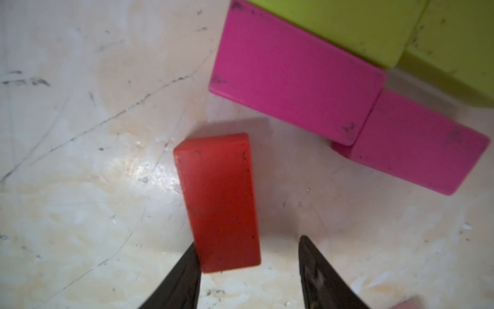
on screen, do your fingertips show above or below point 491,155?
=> below
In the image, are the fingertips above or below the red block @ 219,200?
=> below
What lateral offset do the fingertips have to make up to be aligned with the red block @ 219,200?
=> left 1.3 cm
